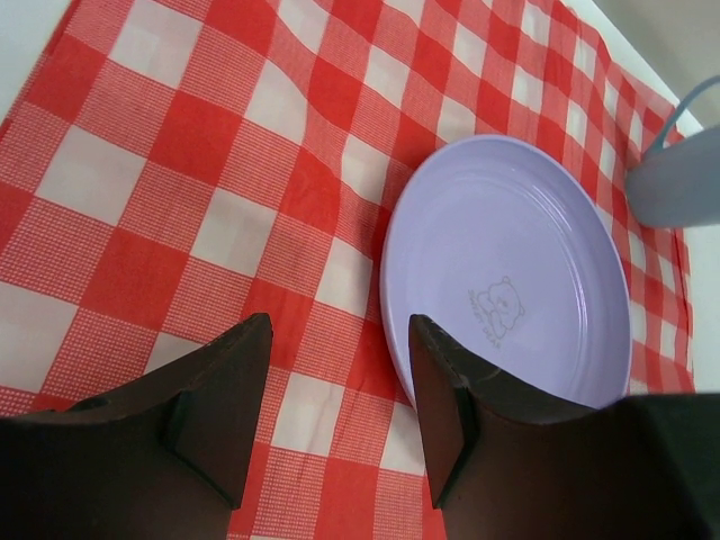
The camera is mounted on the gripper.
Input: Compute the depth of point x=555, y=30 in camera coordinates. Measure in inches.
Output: Approximately 13.8 in.
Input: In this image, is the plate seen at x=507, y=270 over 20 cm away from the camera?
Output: Yep.
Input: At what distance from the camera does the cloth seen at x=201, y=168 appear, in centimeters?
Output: Approximately 18.6 cm.
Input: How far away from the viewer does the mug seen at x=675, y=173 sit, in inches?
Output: Approximately 14.1 in.
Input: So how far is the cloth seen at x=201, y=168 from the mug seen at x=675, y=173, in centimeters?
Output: Approximately 37.1 cm.
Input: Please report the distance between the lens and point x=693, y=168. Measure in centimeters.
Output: Approximately 34.7 cm.
